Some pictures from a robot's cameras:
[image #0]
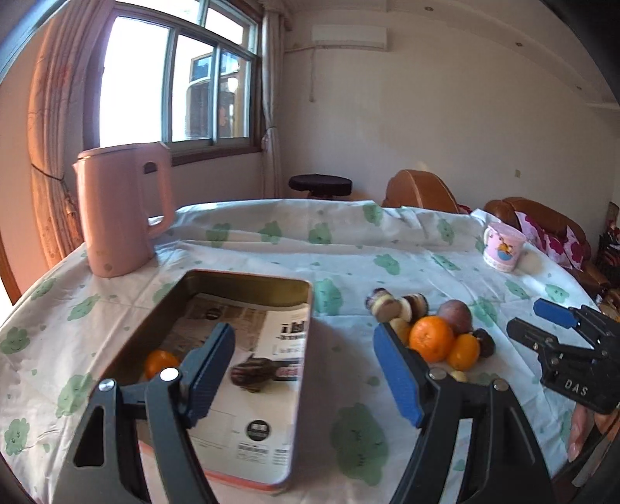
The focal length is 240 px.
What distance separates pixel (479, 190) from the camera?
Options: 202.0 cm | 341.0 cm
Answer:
202.0 cm
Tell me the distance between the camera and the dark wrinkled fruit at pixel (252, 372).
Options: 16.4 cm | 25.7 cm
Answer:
16.4 cm
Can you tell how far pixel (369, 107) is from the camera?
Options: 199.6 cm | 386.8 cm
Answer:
199.6 cm
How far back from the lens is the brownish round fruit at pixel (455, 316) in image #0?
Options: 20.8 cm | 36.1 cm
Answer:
20.8 cm
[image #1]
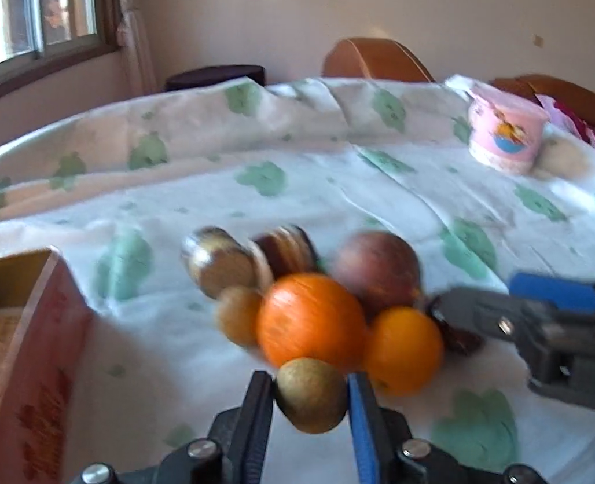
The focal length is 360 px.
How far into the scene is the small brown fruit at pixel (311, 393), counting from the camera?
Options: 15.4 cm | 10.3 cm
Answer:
10.3 cm
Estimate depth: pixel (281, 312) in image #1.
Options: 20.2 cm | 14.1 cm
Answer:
14.1 cm
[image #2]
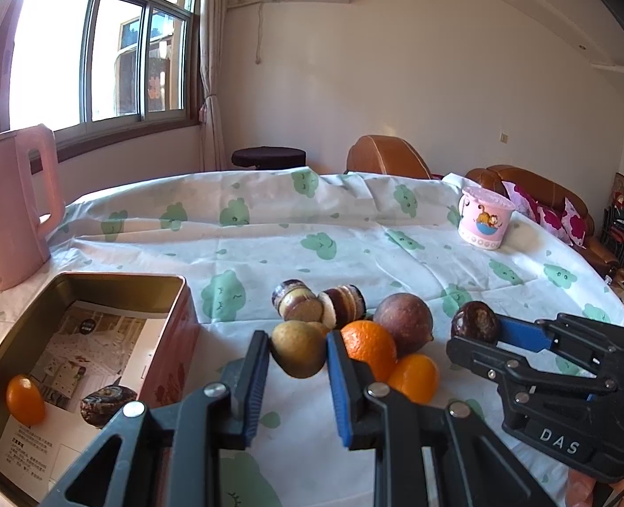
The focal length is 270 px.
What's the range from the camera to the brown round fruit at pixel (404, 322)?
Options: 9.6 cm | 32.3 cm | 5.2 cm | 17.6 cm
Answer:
17.6 cm
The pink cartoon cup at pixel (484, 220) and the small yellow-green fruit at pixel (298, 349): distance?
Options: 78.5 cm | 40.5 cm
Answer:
40.5 cm
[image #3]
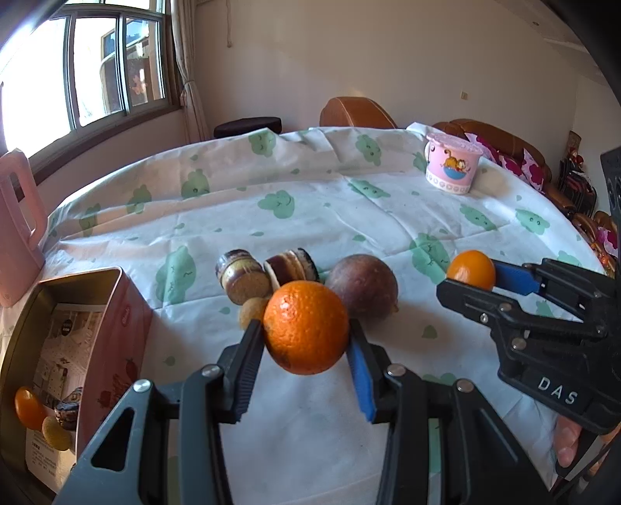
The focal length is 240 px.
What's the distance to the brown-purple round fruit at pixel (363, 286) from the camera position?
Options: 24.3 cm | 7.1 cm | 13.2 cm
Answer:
13.2 cm
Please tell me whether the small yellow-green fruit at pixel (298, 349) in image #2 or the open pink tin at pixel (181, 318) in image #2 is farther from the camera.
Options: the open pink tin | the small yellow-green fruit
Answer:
the open pink tin
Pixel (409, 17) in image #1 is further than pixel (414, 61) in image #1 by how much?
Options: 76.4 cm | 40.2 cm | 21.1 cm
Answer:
76.4 cm
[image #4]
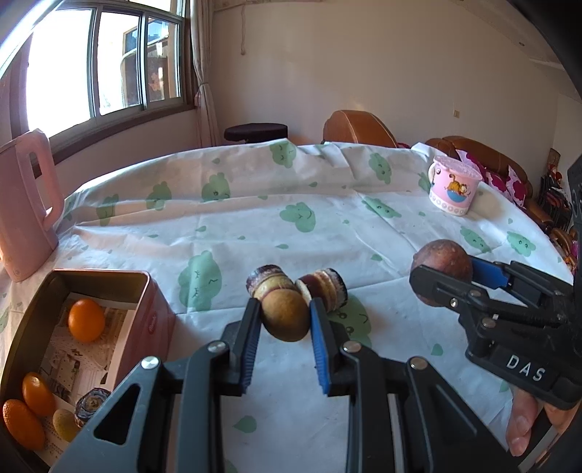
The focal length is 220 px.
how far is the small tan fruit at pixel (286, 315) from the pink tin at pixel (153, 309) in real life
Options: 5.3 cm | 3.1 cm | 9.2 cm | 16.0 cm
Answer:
9.2 cm
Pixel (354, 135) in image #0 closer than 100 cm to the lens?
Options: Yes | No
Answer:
No
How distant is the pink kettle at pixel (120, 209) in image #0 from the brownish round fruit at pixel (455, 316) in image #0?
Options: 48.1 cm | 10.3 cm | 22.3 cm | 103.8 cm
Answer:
48.1 cm
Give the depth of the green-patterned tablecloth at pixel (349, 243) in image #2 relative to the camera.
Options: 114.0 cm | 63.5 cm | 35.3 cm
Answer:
35.3 cm
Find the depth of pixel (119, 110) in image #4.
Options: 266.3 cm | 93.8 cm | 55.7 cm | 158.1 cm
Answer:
93.8 cm
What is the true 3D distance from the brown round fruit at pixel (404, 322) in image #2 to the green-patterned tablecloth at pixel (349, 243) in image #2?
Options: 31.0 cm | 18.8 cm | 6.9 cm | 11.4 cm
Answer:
18.8 cm
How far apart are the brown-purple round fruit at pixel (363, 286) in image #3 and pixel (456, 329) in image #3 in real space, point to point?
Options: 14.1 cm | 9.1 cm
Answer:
9.1 cm
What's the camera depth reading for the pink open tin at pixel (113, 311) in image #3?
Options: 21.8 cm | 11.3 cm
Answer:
11.3 cm
